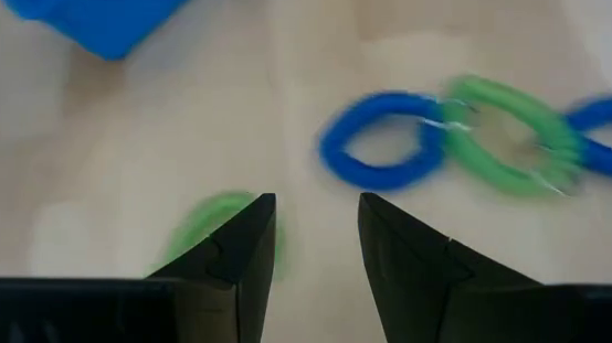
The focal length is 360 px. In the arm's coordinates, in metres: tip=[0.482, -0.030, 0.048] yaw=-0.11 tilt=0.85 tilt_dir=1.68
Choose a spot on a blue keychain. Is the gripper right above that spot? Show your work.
Blue keychain: pixel (390, 177)
Going straight down, the gripper lands at: (337, 243)
Error right in the image ≈ 0.024 m
Error up in the image ≈ 0.025 m
Image right, in the arm's axes = (cos(yaw), sin(yaw)) = (cos(-0.11), sin(-0.11)) = (0.994, -0.110)
Image up, in the arm's axes = (-sin(yaw), cos(yaw)) = (0.110, 0.994)
Move = error right · image right + error up · image up = 0.024 · (0.994, -0.110) + 0.025 · (0.110, 0.994) = (0.027, 0.022) m
Goal = tip + move = (0.482, -0.030) + (0.027, 0.022) = (0.509, -0.008) m
Length of the move = √(0.027² + 0.022²) = 0.035 m
Lined up (within 0.02 m)? 0.035 ≥ 0.02, so no
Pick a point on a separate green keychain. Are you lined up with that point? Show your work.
Separate green keychain: pixel (547, 179)
Going straight down, the gripper lands at: (337, 243)
Error right in the image ≈ 0.082 m
Error up in the image ≈ 0.018 m
Image right, in the arm's axes = (cos(yaw), sin(yaw)) = (cos(-0.11), sin(-0.11)) = (0.994, -0.110)
Image up, in the arm's axes = (-sin(yaw), cos(yaw)) = (0.110, 0.994)
Move = error right · image right + error up · image up = 0.082 · (0.994, -0.110) + 0.018 · (0.110, 0.994) = (0.083, 0.009) m
Goal = tip + move = (0.482, -0.030) + (0.083, 0.009) = (0.565, -0.021) m
Length of the move = √(0.083² + 0.009²) = 0.083 m
Lined up (within 0.02 m)? 0.083 ≥ 0.02, so no
